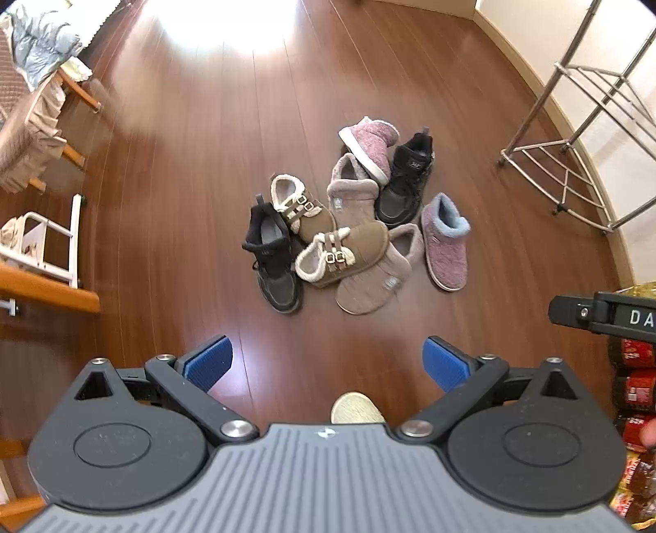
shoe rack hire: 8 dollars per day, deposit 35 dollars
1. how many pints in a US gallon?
8 pints
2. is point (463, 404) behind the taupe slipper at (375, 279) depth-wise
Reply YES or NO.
NO
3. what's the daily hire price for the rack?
The rack costs 8 dollars per day to hire.
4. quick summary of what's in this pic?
A gripper with blue pads is over a shiny brown wooden floor with a pile of mixed shoes in the middle and a metal rack off to the right.
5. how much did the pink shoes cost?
Can't tell from a photo.
